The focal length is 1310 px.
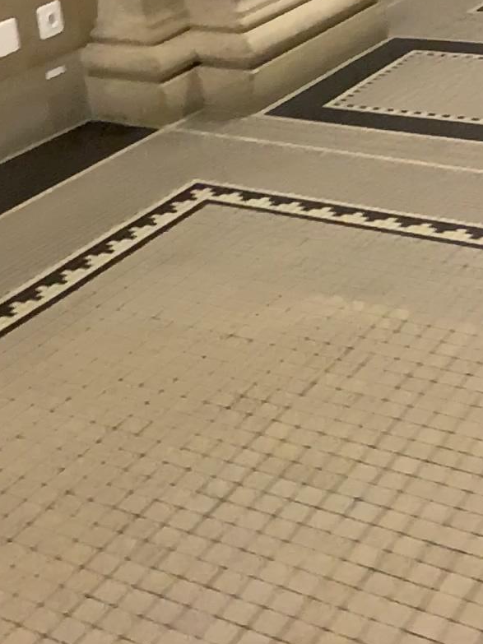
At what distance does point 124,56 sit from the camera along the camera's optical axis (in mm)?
3486

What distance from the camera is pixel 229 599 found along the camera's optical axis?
1.73m

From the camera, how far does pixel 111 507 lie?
75.8 inches

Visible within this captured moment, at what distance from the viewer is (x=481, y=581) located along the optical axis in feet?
5.64

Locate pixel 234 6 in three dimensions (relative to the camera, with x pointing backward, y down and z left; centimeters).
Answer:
(-362, -88, 2)

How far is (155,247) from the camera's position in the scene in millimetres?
2762

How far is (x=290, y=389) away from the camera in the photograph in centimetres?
218

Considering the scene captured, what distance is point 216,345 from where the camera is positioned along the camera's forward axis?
2.34 m

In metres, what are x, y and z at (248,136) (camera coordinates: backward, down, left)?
(-3.35, -0.48, -0.02)

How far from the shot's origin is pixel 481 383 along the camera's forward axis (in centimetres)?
215

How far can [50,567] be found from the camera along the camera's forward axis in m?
1.81
